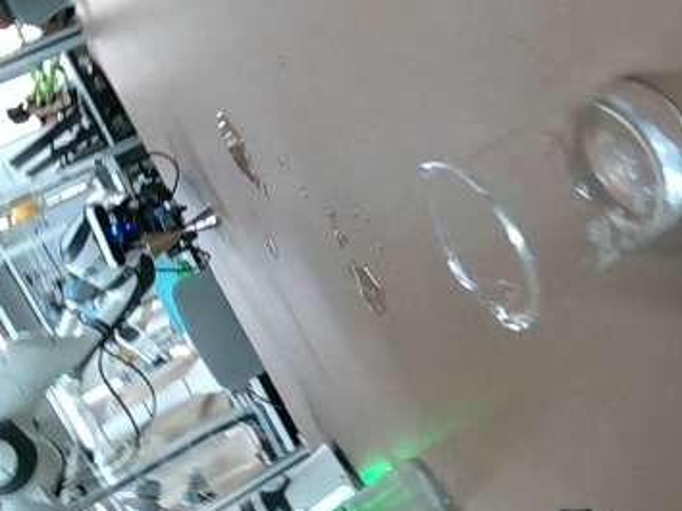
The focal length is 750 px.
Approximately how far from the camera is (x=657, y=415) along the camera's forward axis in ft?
0.889

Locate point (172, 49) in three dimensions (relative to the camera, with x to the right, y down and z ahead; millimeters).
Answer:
(-186, -229, 839)

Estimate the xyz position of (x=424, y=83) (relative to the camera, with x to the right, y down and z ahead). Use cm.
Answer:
(3.6, -7.2, 31.3)

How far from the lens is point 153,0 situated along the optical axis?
0.802 meters

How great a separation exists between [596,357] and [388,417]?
1.545ft

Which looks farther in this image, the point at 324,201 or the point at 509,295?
the point at 324,201

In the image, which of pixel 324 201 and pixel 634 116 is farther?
pixel 324 201

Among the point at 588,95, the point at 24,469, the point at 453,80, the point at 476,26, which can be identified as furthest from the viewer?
the point at 24,469

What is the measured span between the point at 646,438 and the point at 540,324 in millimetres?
65

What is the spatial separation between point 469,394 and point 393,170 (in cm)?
15.9

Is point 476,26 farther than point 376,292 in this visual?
No

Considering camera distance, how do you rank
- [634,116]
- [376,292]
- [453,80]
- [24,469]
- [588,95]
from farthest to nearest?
[24,469] → [376,292] → [453,80] → [588,95] → [634,116]

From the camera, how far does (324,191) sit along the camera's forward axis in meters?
0.541

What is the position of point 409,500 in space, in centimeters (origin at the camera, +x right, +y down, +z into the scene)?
(6.3, 22.3, 67.8)

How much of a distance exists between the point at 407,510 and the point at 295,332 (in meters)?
0.420

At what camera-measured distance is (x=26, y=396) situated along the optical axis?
1241 millimetres

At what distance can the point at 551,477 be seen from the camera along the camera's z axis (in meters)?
0.405

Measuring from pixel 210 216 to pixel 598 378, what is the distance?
104.6 centimetres

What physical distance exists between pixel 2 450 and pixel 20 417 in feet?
0.219

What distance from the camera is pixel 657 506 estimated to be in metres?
0.307

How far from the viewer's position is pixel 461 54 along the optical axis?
27.3 cm

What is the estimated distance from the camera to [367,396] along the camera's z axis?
80.6 cm

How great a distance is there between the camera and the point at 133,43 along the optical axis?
1096mm
